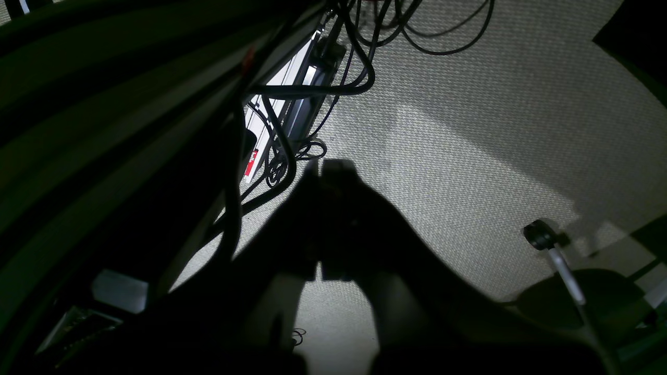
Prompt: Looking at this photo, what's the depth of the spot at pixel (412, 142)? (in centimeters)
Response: Roughly 59.9 centimeters

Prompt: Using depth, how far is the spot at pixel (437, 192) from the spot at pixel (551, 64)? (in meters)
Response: Roughly 0.315 meters

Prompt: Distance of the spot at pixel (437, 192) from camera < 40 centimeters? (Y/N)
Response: N

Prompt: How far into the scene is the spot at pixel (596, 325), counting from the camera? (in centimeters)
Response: Roughly 69.0 centimeters

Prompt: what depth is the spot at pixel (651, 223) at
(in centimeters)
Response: Roughly 67.4 centimeters

